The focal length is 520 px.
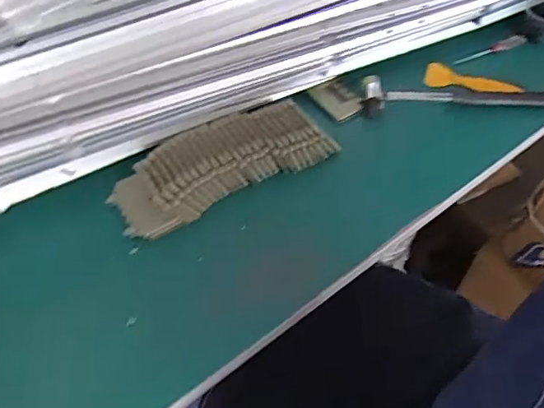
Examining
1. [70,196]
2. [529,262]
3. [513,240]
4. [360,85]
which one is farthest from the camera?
[513,240]

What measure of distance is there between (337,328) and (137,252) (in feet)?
0.850

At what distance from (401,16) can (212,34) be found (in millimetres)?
243

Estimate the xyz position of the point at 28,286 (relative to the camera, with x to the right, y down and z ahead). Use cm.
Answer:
(-25.5, 8.6, 54.1)

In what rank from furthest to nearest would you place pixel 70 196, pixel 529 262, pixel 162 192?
pixel 70 196, pixel 162 192, pixel 529 262

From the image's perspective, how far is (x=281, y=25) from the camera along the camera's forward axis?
24.90 inches

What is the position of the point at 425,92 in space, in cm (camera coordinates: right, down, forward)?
(19.8, -14.5, 67.3)

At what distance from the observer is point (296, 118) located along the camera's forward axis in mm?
607

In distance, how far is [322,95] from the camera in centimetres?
68.1

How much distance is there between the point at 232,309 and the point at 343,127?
25.8cm

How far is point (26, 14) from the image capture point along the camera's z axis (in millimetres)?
526

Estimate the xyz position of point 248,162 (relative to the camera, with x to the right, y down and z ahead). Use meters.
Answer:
(-0.027, -0.047, 0.580)

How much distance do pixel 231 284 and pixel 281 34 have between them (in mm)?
308

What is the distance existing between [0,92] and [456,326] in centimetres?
58.2

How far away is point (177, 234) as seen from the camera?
56.5 cm

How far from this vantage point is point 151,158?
570 millimetres

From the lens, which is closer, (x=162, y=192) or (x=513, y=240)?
(x=162, y=192)

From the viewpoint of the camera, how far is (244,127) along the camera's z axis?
594mm

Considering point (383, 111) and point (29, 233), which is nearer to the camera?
point (29, 233)

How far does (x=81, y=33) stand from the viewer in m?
0.580

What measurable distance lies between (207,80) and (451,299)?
39.6 centimetres

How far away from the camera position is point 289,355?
0.627m
